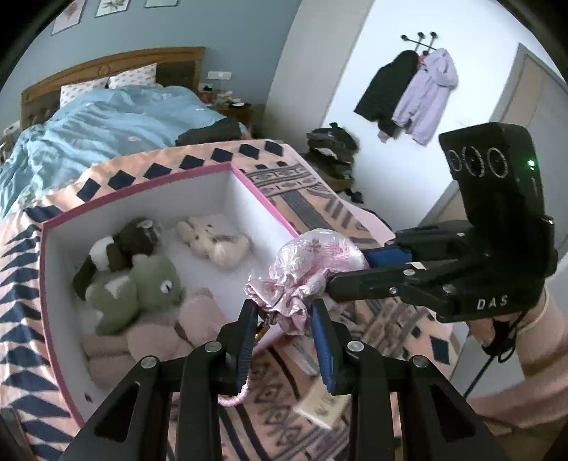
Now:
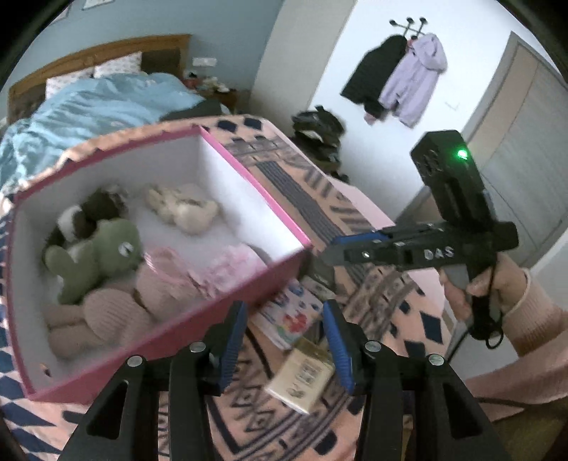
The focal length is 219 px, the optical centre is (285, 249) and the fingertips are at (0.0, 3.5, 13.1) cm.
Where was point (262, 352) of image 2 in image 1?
[292, 377]
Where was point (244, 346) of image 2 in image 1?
[275, 371]
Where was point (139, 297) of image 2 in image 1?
[182, 332]
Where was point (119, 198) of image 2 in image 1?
[153, 234]
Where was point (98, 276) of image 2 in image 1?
[138, 309]
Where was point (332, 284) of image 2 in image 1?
[353, 315]
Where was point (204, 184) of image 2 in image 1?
[233, 216]
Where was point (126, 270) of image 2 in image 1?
[166, 305]
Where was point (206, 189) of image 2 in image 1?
[235, 222]
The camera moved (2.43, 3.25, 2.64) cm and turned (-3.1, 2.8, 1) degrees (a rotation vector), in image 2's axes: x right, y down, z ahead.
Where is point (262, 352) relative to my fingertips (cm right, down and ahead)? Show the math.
Match in image 1: (292, 377)
Lens distortion: too large to triangulate
Depth by eye ≈ 22.9 cm
Right of the camera ≈ -2.6 cm
Down from the camera ≈ 11.6 cm
From the fingertips = (right, down, depth) - fingertips = (-2.6, 11.6, 22.9) - (0.0, 3.5, 13.1) = (-2.6, 8.1, 9.8) cm
Is that point where the fingertips would close? no
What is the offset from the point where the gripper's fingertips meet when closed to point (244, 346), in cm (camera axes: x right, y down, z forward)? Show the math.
Match in image 1: (275, 371)
Lens distortion: too large to triangulate
Depth by eye ≈ 22.6 cm
Right of the camera ≈ -4.6 cm
Down from the camera ≈ 10.8 cm
From the fingertips = (right, down, depth) - fingertips = (-4.6, 10.8, 22.6) - (0.0, 3.5, 13.1) = (-4.6, 7.3, 9.5) cm
Is that point where the fingertips would close? no
